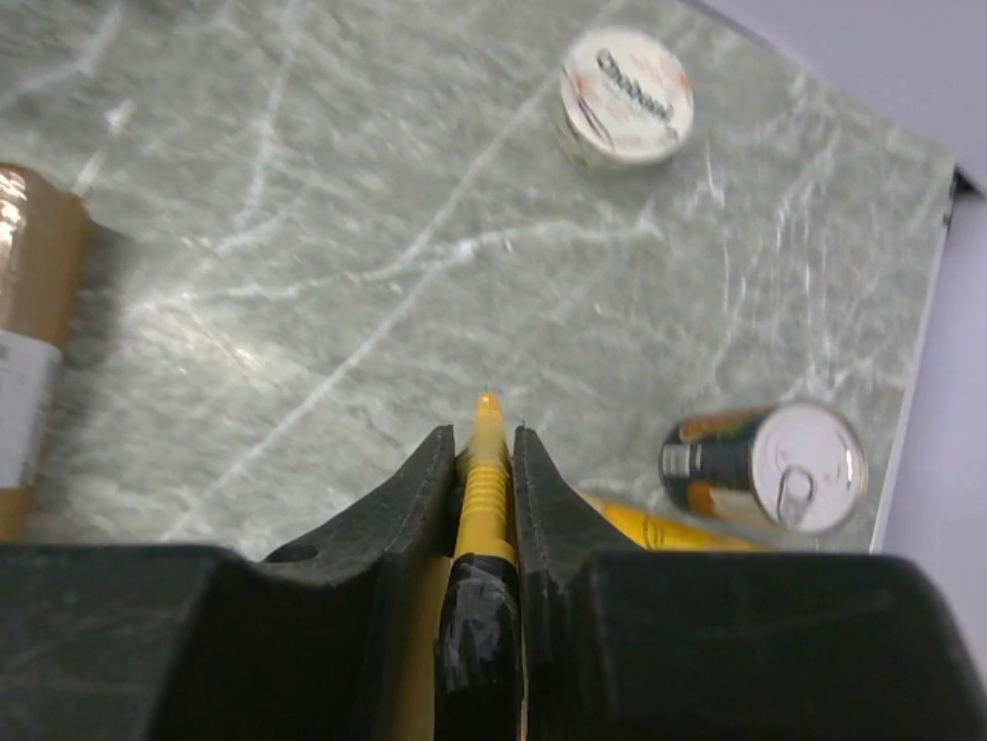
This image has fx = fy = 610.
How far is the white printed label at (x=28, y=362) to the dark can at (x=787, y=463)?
~40 centimeters
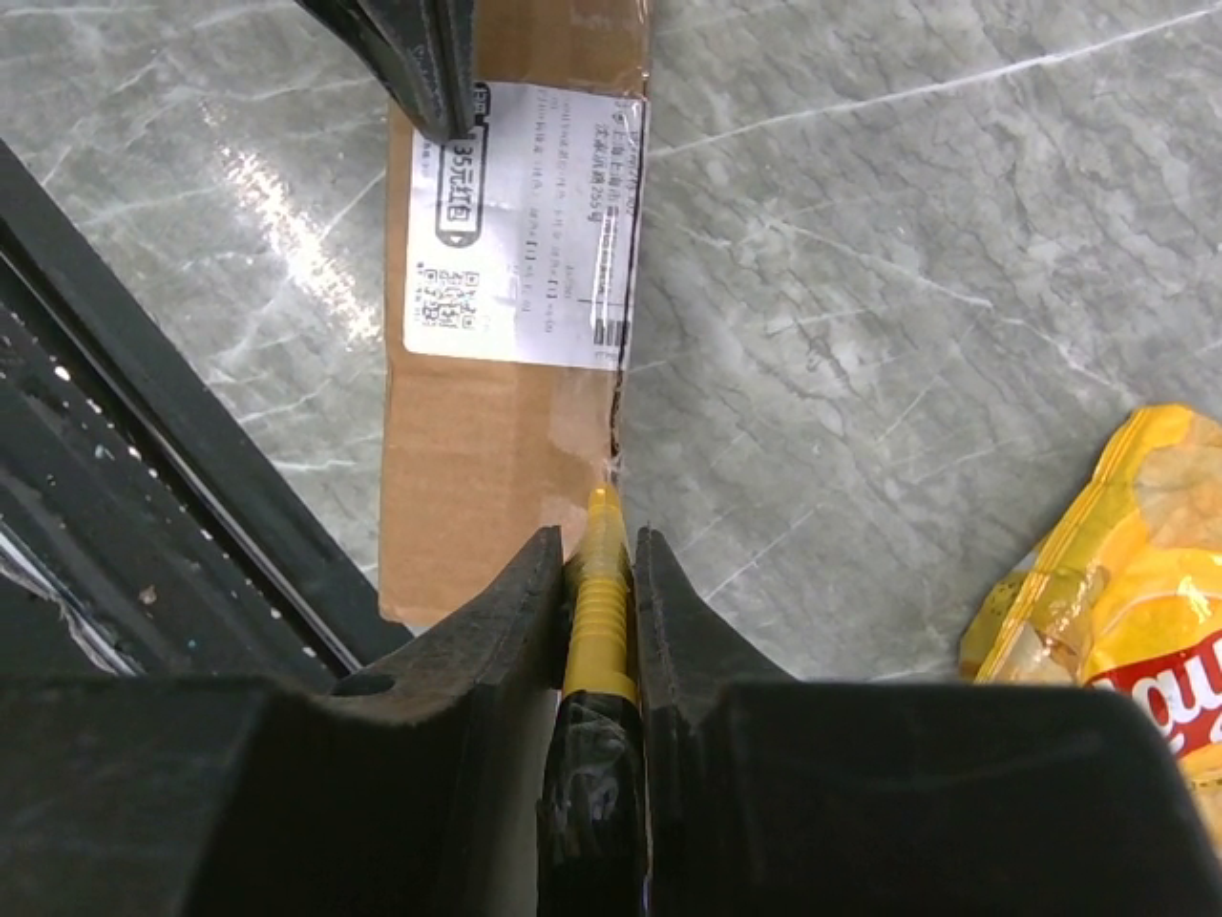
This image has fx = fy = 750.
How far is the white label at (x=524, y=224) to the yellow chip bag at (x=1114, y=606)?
~26 centimeters
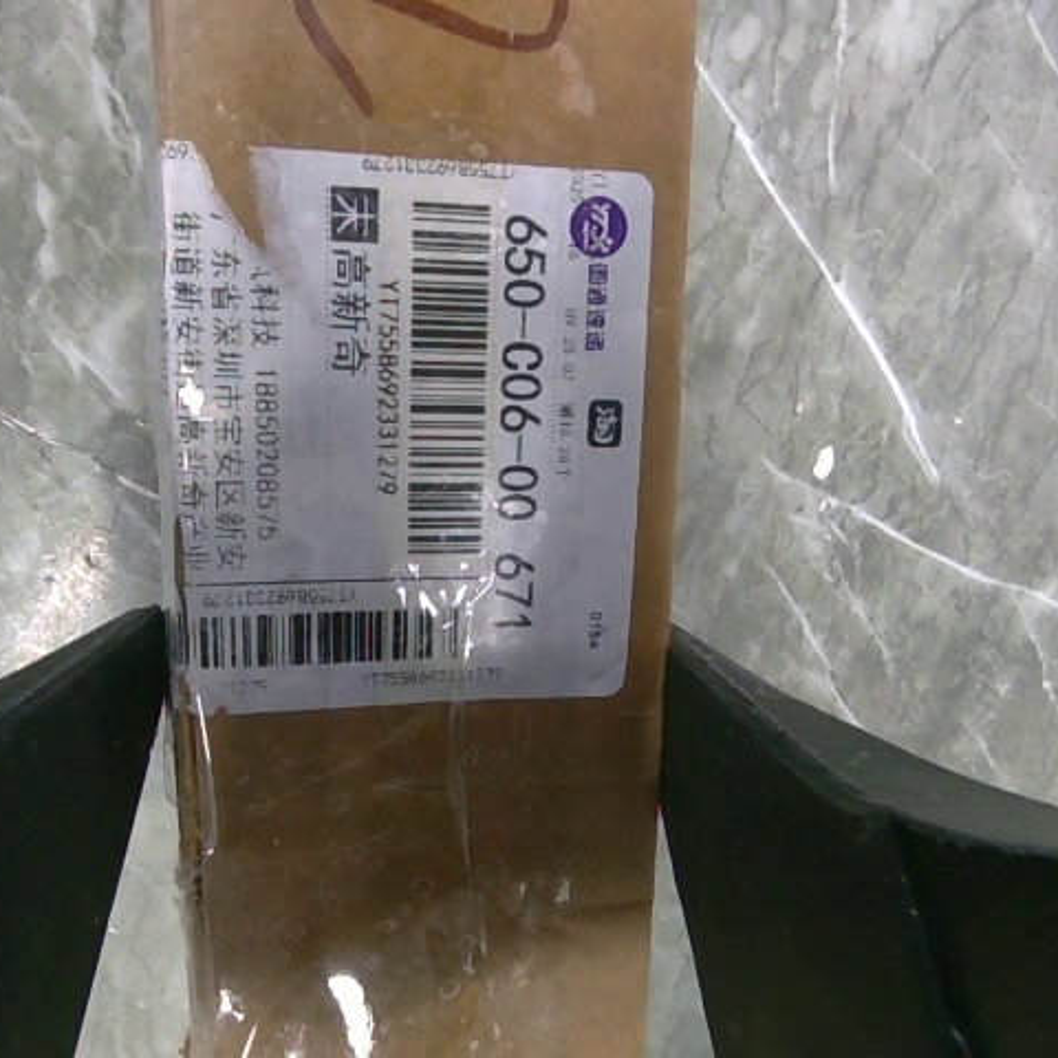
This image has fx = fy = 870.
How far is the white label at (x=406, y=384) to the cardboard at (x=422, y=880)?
~7 centimeters
